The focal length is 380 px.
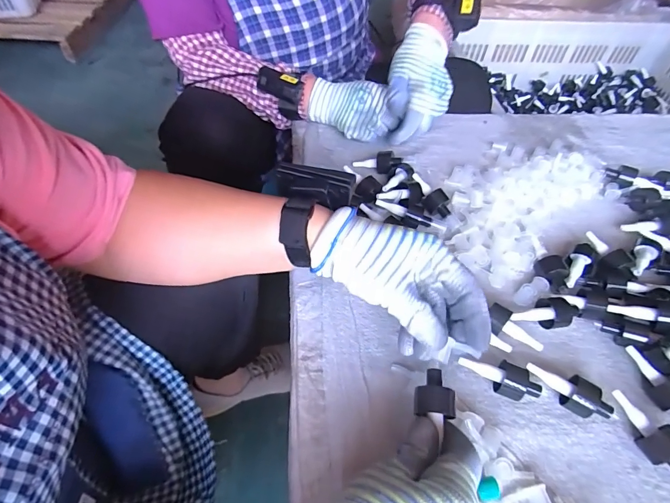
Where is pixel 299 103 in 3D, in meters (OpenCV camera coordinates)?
(-0.052, -0.221, 0.574)

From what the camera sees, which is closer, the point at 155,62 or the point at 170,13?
the point at 170,13

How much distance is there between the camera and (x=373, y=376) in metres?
0.358

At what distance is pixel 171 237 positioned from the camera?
1.053 feet

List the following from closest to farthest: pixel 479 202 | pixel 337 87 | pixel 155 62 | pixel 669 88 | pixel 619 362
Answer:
pixel 619 362 → pixel 479 202 → pixel 337 87 → pixel 669 88 → pixel 155 62

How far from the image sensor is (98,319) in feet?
1.208

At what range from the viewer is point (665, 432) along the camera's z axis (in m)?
0.310

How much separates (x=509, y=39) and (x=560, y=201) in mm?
649

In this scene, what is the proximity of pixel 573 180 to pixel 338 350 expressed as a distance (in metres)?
0.398

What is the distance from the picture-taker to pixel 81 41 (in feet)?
4.890

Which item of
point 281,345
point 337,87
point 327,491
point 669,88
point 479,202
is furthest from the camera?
point 669,88

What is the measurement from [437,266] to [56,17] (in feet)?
5.939

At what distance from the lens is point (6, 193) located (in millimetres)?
234

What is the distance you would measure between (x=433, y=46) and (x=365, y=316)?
36.7 centimetres

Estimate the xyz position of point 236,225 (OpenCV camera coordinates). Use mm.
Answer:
(-82, -22, 319)

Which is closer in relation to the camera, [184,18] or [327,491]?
[327,491]

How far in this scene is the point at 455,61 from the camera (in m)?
0.670

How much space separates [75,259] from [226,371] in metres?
0.352

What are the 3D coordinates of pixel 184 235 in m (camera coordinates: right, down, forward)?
(-0.125, -0.013, 0.320)

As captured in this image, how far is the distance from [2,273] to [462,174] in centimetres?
48.4

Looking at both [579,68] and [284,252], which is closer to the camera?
[284,252]

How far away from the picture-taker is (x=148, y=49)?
1516 millimetres

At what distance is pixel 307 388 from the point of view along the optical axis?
346 mm
